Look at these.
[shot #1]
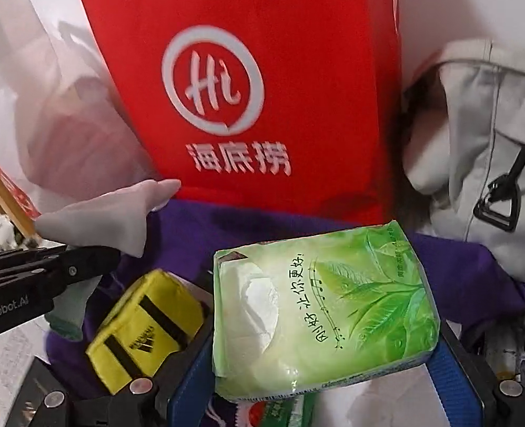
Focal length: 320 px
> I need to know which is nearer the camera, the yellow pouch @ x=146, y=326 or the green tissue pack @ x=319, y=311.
The green tissue pack is closer.
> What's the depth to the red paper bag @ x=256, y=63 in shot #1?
It's roughly 19.2 centimetres from the lens.
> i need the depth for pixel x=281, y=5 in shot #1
16.0 centimetres from the camera.
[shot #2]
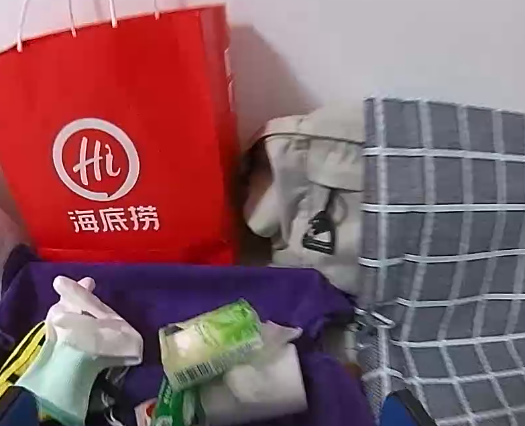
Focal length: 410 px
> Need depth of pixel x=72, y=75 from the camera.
Roughly 31.0 centimetres.
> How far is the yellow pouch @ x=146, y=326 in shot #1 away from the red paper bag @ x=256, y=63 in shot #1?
My estimate is 20.9 centimetres.
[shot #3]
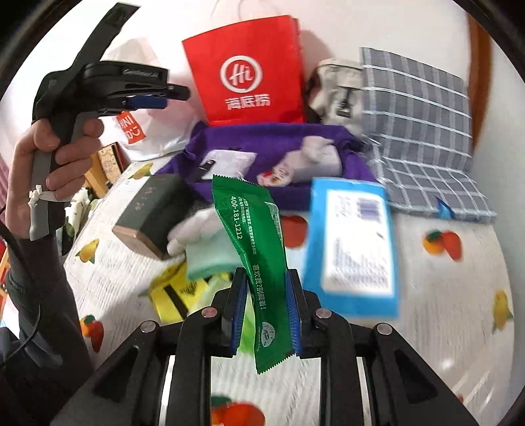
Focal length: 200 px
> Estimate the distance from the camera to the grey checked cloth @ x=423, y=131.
Around 26.2 centimetres.
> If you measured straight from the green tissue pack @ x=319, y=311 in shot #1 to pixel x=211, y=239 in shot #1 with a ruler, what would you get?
They're about 22.3 centimetres apart.
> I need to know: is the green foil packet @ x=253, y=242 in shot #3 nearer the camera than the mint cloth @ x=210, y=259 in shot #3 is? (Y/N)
Y.
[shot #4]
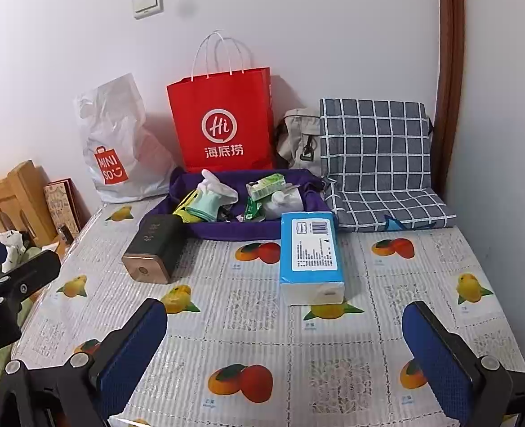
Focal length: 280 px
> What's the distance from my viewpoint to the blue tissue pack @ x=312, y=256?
Depth: 39.7 centimetres.
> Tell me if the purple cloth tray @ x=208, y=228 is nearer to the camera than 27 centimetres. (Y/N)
N.
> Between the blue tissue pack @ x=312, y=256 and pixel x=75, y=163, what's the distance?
The distance is about 92.1 centimetres.
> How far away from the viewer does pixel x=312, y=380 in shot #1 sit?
About 8.9 centimetres.
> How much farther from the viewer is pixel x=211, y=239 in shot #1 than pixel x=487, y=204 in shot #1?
Around 12.5 centimetres, I think.
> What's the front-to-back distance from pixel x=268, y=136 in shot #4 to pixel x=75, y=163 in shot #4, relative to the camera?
Just about 20.6 centimetres.
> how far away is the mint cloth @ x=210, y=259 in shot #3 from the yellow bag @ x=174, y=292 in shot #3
About 6.4 centimetres apart.
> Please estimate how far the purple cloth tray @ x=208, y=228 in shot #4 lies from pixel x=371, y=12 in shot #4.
Approximately 66.4 centimetres.
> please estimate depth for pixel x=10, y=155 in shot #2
Roughly 35.1 centimetres from the viewpoint.
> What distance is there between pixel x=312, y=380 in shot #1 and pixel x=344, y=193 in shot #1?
I'd say 17.0 centimetres.
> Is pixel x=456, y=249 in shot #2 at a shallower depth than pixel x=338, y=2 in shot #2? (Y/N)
Y.
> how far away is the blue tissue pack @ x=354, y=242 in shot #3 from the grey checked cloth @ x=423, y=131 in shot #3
Approximately 29.7 centimetres.
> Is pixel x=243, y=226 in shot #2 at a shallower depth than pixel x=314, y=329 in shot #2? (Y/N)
N.
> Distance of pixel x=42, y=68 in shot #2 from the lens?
It's roughly 30.5 centimetres from the lens.
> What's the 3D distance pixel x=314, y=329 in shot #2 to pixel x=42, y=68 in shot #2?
approx 32.7 centimetres
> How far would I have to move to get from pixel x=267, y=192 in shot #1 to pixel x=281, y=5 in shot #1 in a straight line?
Close to 15.1 centimetres.
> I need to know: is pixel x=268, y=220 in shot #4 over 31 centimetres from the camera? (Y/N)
Y.
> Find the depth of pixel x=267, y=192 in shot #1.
Approximately 27.0 centimetres.
